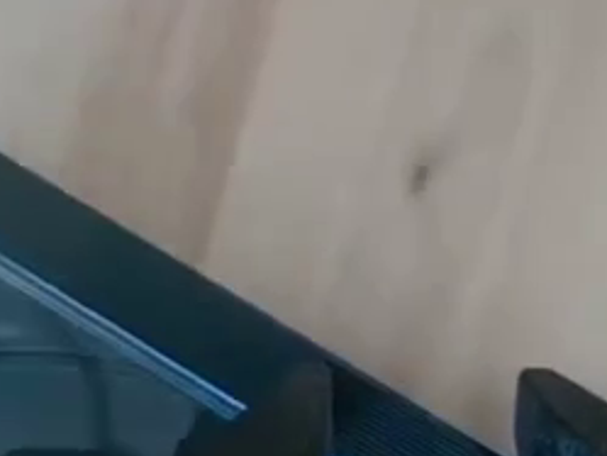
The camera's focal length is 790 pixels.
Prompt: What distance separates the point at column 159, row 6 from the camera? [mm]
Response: 107

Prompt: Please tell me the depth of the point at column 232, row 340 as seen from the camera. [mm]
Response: 104

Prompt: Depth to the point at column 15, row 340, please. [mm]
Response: 105

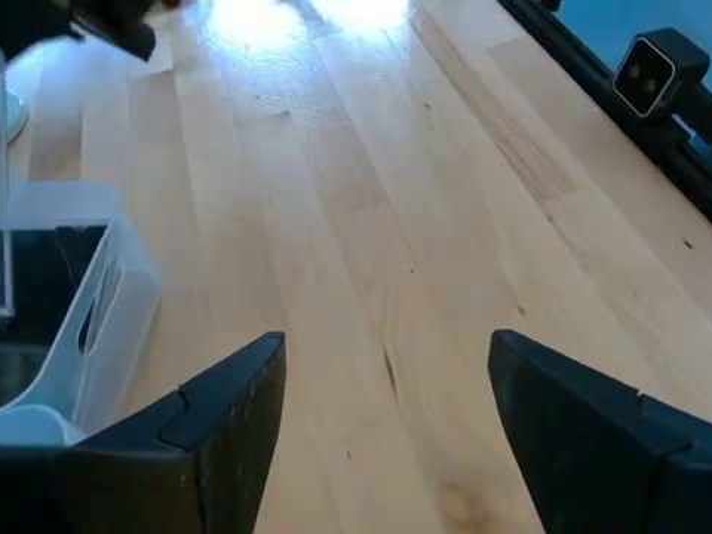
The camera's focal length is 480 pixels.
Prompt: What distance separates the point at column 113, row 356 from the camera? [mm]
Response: 288

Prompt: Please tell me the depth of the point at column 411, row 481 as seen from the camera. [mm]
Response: 248

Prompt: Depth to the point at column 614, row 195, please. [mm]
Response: 341

